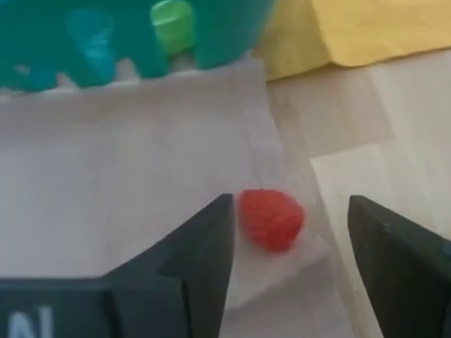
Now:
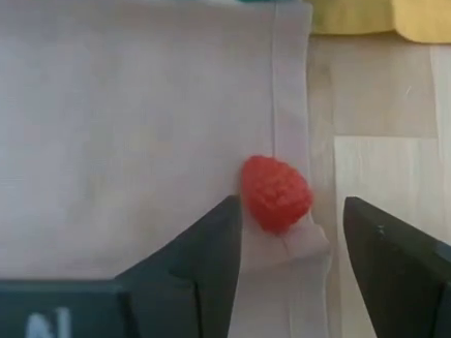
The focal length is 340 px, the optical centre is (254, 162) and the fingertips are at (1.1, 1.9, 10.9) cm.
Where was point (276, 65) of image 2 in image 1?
[245, 114]
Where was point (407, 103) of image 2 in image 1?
[361, 117]
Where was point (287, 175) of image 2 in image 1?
[277, 198]
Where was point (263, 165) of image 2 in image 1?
[254, 195]
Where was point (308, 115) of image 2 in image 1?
[283, 147]
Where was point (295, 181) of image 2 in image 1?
[285, 202]
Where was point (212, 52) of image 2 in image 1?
[188, 117]
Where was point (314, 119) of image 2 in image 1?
[290, 149]
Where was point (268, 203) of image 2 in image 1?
[267, 226]
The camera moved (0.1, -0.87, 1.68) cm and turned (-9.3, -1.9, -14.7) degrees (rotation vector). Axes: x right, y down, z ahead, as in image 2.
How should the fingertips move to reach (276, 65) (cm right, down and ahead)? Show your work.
Match in image 1: (245, 114)
Lens distortion: small
Corrected for the turn = (245, 114) rotated by (9.3, 1.9, 14.7) degrees = (276, 57)
Shift in y = 57 - 65 = -8 px, too small to triangulate
Depth by eye ≈ 13.6 cm
Right of the camera = (x - centre x) * depth / focal length = (276 - 254) * 13.6 / 340 = 0.9 cm
Down from the camera = (y - centre y) * depth / focal length = (65 - 162) * 13.6 / 340 = -3.9 cm
Offset = (right, down, depth) - fingertips = (0.9, -3.9, 13.6) - (1.1, 1.9, 10.9) = (-0.2, -5.8, 2.7) cm
Between the fingers? no
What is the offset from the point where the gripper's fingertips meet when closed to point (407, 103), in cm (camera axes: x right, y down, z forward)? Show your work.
Match in image 1: (361, 117)
Lens distortion: small
Corrected for the turn = (361, 117) rotated by (9.3, 1.9, 14.7) degrees = (392, 91)
Shift in x = 392 - 407 = -15 px
Pixels from centre = 392 - 254 = 138 px
Depth = (focal length * move right - pixels from centre * move ahead) / shift = (340 * 0.1 - 138 * 1.68) / (-15) = (34 - 231.84) / (-15) = -197.84 / (-15) = 13.2 cm
Right of the camera = (x - centre x) * depth / focal length = (407 - 254) * 13.2 / 340 = 5.9 cm
Down from the camera = (y - centre y) * depth / focal length = (103 - 162) * 13.2 / 340 = -2.3 cm
Offset = (right, down, depth) - fingertips = (5.9, -2.3, 13.2) - (1.1, 1.9, 10.9) = (4.8, -4.2, 2.3) cm
Between the fingers? no
